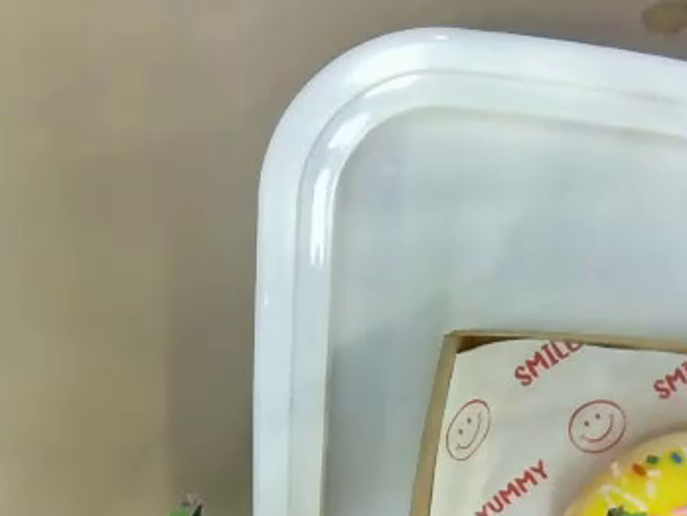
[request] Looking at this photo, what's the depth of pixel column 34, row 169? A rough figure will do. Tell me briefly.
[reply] The depth is 0.20 m.
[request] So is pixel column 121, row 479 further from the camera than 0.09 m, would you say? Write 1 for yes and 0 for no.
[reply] 1
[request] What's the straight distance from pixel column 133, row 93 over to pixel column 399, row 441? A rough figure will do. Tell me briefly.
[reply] About 0.13 m apart.
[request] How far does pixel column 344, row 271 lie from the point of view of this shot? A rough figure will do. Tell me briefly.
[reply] Estimated at 0.20 m.
